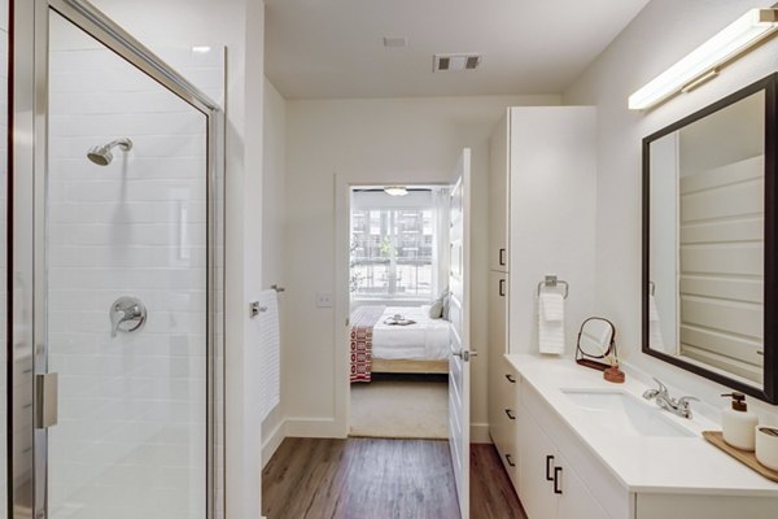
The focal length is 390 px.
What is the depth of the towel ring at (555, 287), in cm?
238.7
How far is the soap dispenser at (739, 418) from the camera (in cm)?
121.8
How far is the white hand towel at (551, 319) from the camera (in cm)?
230.9
